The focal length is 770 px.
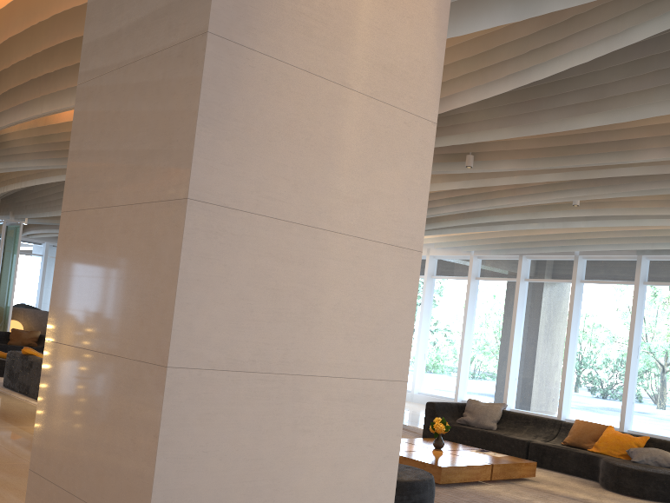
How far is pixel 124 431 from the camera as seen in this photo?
3.04 m

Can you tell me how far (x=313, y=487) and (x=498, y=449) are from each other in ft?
23.7

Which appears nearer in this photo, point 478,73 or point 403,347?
point 403,347

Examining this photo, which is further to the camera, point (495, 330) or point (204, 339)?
point (495, 330)

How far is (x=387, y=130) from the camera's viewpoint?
355 cm

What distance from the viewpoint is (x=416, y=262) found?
144 inches

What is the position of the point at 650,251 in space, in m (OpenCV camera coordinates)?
(5.78, -0.02, 13.76)

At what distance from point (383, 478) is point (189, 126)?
1785 millimetres

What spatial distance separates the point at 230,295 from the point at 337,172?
0.74 metres

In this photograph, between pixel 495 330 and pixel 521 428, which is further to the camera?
pixel 495 330

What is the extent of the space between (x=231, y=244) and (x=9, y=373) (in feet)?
33.7

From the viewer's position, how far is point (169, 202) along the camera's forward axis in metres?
3.02

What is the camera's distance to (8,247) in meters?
22.0

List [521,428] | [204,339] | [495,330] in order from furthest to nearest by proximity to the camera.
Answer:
[495,330], [521,428], [204,339]

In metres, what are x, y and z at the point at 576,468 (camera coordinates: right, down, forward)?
(2.94, 2.64, 9.01)

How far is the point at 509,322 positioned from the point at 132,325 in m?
14.0

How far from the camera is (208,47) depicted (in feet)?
9.80

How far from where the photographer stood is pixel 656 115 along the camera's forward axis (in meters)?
6.24

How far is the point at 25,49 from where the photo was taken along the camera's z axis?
798cm

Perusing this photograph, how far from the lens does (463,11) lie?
5236mm

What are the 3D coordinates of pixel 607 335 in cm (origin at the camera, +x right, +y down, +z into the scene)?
(527, 161, 1443)

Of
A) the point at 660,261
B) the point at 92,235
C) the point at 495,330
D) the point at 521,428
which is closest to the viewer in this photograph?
the point at 92,235

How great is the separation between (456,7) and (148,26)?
2.56 meters
